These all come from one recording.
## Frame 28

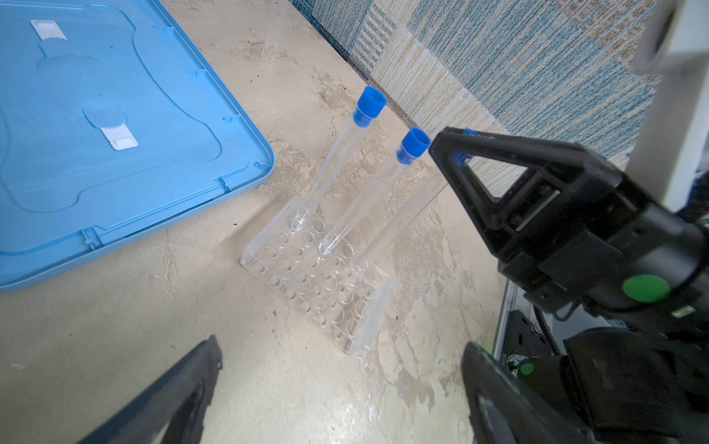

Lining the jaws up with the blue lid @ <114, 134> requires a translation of 8.1 inches left and 1.8 inches up.
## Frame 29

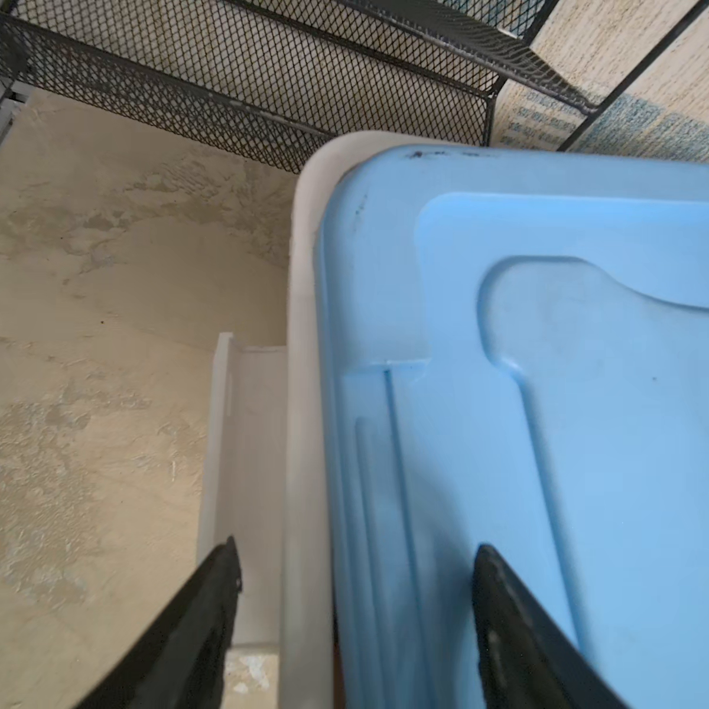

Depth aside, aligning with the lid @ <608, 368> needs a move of 3.2 inches right and 1.0 inches up.
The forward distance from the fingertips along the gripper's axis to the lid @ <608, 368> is 1.8 inches.
